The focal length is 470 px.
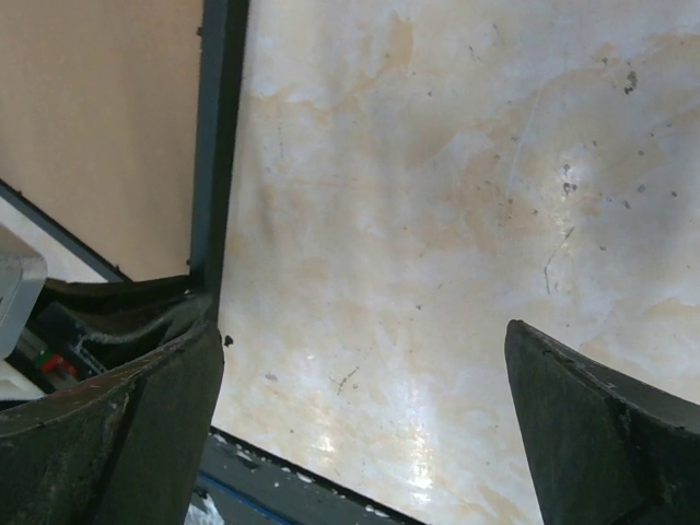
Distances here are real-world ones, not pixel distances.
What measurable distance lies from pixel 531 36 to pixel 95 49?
0.270 m

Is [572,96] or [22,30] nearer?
[572,96]

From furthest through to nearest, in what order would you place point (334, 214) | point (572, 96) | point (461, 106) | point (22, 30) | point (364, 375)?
point (22, 30) > point (364, 375) > point (334, 214) > point (461, 106) > point (572, 96)

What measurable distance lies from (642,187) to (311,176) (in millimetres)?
150

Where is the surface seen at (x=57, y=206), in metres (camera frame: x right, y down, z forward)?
(-0.242, -0.047, 0.403)

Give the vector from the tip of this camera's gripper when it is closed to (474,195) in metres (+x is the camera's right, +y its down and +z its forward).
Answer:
(0.048, -0.050, 0.048)

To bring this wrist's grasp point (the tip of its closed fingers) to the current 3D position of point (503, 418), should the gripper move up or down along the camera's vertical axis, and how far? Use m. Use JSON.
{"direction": "down", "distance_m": 0.056}

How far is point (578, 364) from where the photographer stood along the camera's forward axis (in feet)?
0.333

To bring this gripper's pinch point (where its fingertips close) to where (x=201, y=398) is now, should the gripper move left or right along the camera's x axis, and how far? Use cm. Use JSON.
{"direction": "left", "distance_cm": 4.5}

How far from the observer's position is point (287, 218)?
0.870 ft

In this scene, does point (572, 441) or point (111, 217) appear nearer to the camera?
point (572, 441)

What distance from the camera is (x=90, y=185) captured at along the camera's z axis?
1.191 feet

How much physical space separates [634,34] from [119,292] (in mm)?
259

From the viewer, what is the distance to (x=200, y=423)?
0.421 feet

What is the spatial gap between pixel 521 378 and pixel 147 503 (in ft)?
0.317

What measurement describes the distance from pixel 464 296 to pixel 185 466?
141 mm

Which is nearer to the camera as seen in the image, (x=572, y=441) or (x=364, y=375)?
(x=572, y=441)

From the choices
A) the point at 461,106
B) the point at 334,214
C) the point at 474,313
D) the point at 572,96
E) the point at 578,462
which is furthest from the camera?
the point at 334,214

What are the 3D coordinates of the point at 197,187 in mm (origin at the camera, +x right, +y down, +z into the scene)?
(-89, -44, 282)

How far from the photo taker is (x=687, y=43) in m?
0.138

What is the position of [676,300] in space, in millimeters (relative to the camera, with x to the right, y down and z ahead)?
(120, 14, 165)

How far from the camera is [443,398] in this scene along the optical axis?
0.814 ft

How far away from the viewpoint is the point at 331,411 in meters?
0.306

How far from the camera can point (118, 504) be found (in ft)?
0.289

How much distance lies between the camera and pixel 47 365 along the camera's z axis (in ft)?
0.626

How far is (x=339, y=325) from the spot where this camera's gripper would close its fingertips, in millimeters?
126

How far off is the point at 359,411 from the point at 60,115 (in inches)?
11.87
